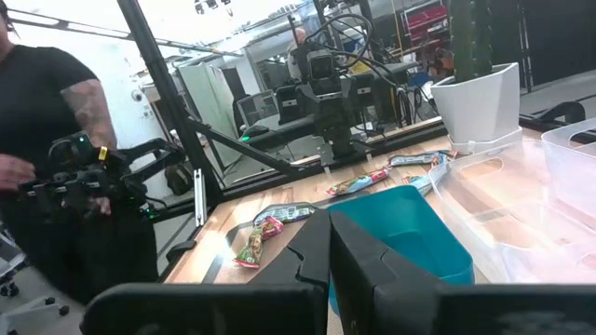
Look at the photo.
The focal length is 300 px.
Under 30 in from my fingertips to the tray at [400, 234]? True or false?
true

